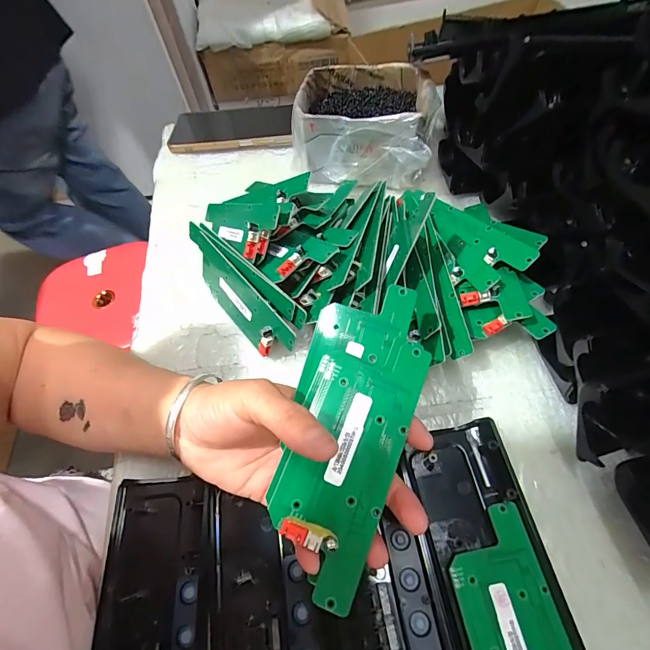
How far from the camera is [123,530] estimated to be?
0.254 m

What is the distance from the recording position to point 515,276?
298 millimetres

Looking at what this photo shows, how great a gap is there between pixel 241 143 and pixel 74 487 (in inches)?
16.48

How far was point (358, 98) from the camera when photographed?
394 millimetres

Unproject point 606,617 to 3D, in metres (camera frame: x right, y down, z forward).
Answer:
(0.167, 0.174, 0.220)

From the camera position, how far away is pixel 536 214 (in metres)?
0.336

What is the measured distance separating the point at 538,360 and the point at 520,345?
0.018m

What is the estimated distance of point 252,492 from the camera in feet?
0.733

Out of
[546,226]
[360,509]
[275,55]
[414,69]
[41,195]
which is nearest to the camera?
[360,509]

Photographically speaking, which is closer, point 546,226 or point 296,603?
point 296,603

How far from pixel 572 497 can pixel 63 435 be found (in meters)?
0.364

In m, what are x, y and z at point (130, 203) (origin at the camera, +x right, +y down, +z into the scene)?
(-0.623, -0.390, 1.190)

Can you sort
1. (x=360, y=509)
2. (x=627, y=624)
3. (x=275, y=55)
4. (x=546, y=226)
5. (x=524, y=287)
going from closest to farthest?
(x=360, y=509), (x=627, y=624), (x=524, y=287), (x=546, y=226), (x=275, y=55)

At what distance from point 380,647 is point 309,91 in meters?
0.480

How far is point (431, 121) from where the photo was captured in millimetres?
368

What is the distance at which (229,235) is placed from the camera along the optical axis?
13.50 inches

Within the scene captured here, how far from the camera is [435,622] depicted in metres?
0.220

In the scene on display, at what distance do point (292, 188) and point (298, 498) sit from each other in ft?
0.812

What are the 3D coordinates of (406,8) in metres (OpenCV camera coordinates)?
(0.353, -1.380, 1.617)

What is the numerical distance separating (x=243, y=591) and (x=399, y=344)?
7.34 inches

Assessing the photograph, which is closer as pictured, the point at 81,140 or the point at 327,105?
the point at 327,105

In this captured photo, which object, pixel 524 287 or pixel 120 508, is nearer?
pixel 120 508

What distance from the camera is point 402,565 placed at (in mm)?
236
